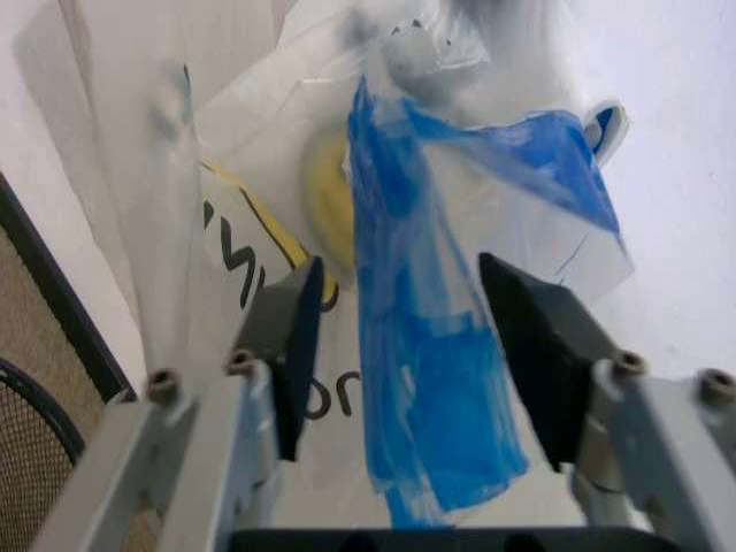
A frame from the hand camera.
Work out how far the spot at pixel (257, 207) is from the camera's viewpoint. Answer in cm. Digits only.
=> 36.0
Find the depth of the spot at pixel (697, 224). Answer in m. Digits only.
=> 0.247
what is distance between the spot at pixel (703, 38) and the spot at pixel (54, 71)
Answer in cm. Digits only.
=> 71.0
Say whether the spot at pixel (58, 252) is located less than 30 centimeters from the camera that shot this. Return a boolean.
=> false
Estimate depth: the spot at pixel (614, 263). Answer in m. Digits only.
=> 0.267
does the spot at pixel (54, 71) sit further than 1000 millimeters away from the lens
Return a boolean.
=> false
